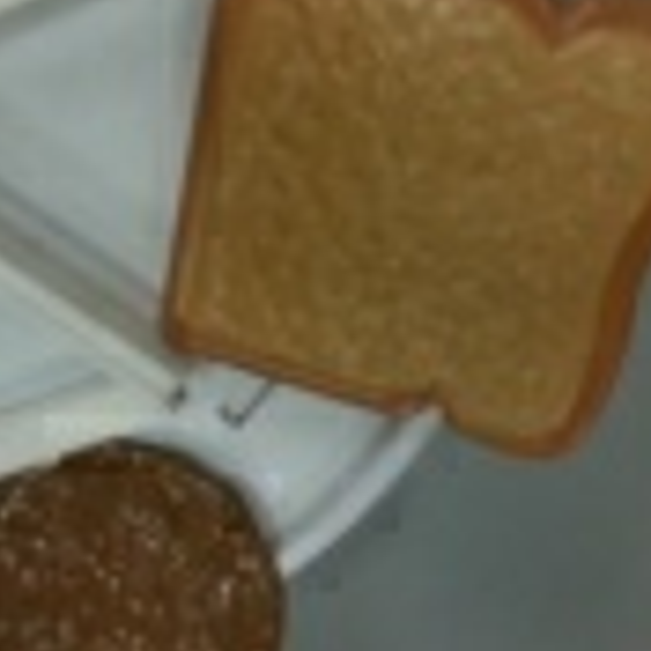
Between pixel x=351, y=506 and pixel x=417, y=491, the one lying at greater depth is pixel x=417, y=491.
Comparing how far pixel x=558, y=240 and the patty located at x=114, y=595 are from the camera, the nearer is pixel x=558, y=240.
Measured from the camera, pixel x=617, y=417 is 31.8 cm away.
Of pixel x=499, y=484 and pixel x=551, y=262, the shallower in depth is pixel x=551, y=262.
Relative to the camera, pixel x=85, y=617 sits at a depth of 24.1 cm.
